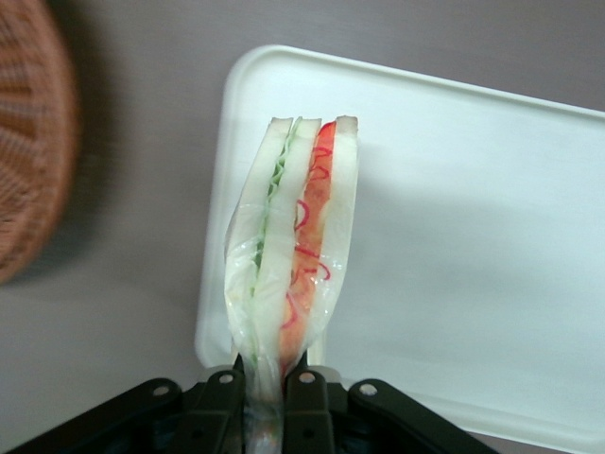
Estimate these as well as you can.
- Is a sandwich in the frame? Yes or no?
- Yes.
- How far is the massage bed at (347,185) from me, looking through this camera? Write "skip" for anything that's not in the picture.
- skip
